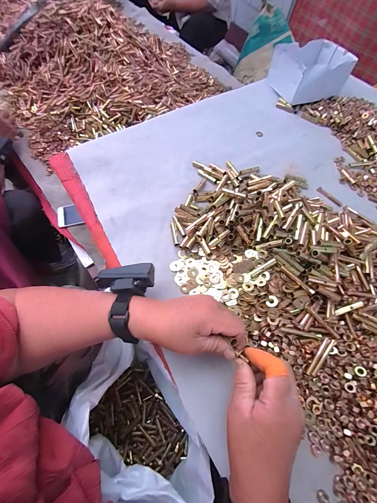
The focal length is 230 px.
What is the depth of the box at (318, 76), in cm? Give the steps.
Opposite edges: (268, 70), (352, 70)
Actual size ≈ 21.3 cm
Size in pixels = 352 - 268 = 84 px
Distance from the camera = focal length * actual size / size in pixels = 230 * 21.3 / 84 = 58.3 cm
